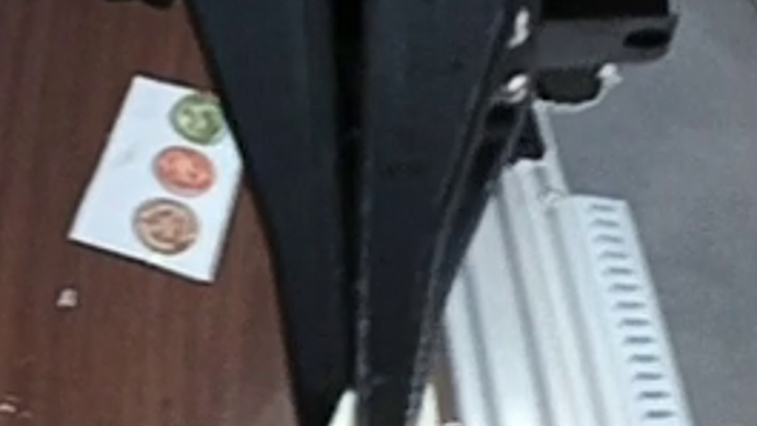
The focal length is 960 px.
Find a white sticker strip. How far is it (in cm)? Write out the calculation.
Pixel: (155, 207)
Endpoints: (105, 154), (235, 198)
Apparent size = sqrt((235 - 105)^2 + (198 - 154)^2) = 137 px
Physical size: about 6.9 cm
Depth = focal length * physical size / apparent size = 960 * 6.9 / 137 = 48.4 cm
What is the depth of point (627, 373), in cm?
45.2
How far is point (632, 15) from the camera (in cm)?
14.9
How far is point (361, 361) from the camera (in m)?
0.112
